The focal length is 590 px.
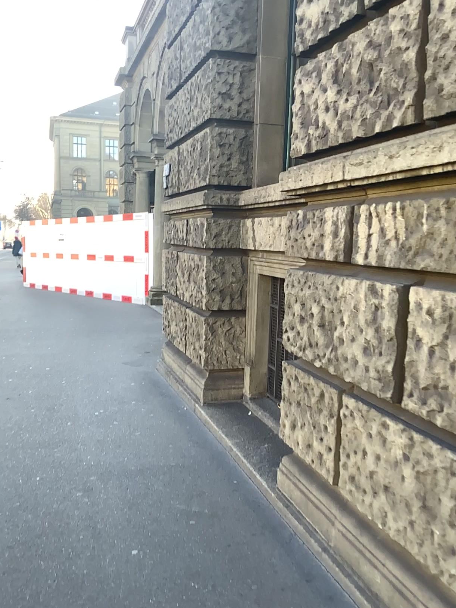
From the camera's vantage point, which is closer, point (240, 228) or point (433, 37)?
point (433, 37)

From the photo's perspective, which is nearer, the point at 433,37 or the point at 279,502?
the point at 433,37

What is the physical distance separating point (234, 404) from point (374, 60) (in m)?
3.23

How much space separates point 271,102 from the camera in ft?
15.6

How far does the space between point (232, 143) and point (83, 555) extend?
3.24 meters

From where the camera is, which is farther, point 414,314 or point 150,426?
point 150,426

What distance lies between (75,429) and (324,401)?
7.79 ft

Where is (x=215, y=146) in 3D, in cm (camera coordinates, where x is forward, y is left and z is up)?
(481, 10, 127)

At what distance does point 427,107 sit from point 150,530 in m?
2.32

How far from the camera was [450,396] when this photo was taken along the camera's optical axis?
1.94 m

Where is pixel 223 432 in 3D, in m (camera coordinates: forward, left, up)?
(4.37, 0.03, -0.95)

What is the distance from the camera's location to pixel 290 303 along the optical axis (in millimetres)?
3075

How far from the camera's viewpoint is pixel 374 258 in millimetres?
2385

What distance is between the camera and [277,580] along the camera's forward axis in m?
2.56

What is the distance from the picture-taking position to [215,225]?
16.1ft

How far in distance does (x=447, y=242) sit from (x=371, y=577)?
53.9 inches

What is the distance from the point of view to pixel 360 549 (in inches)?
97.3

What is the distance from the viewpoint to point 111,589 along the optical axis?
8.19 feet

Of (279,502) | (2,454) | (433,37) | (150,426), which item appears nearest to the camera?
(433,37)

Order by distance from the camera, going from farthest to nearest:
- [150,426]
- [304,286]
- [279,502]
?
[150,426] → [279,502] → [304,286]

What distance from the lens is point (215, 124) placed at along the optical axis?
190 inches

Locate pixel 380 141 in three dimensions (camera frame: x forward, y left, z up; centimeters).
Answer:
(228, -58, 62)

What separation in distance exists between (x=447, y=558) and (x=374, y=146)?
1.49m
